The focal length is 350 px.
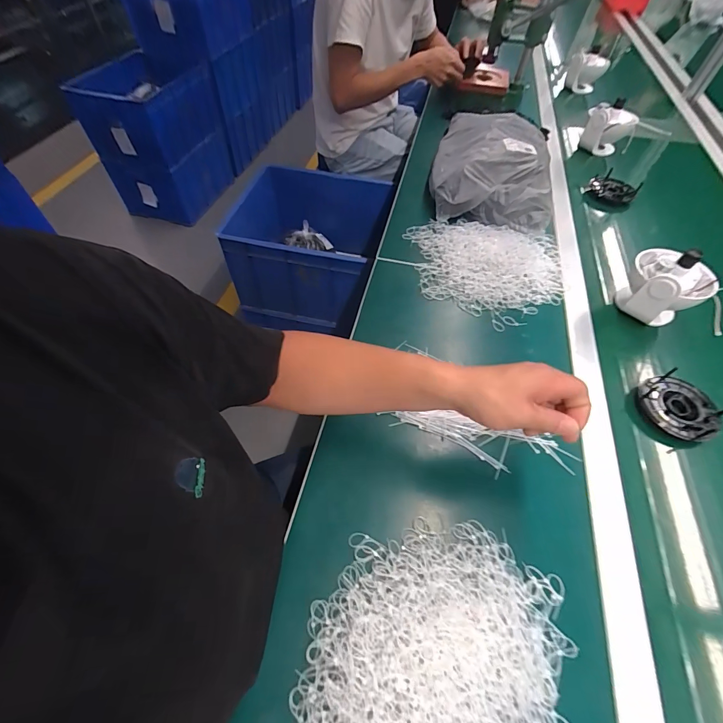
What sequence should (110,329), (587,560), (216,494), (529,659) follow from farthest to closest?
(587,560) → (529,659) → (216,494) → (110,329)

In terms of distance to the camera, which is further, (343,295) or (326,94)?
(326,94)

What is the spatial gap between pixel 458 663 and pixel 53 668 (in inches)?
12.00

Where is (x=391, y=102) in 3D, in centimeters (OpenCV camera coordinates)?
(10.1, -89.3, 126.5)

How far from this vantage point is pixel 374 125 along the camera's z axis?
1.26 m

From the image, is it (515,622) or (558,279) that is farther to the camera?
(558,279)

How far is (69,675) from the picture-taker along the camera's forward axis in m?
0.16

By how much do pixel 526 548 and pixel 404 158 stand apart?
4.083 ft

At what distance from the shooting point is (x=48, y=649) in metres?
0.16

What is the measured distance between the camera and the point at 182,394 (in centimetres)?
25.4

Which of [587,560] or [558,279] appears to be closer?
[587,560]

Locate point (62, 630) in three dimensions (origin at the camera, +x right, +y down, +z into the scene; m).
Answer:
(-0.145, 0.131, 0.163)

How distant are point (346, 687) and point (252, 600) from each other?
11.4cm

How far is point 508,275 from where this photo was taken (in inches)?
25.77

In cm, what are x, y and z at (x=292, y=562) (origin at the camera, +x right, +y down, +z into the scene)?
(-7.6, 22.4, 38.2)

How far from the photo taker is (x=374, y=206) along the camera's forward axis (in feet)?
4.11

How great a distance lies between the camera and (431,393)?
0.36 meters

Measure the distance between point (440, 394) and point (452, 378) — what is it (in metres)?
0.02

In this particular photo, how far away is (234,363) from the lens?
1.033 feet

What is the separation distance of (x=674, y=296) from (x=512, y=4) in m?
0.98

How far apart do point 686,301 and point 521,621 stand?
0.54 m

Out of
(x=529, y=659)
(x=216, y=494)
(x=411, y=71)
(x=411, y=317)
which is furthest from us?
(x=411, y=71)

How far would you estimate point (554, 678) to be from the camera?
1.067 ft
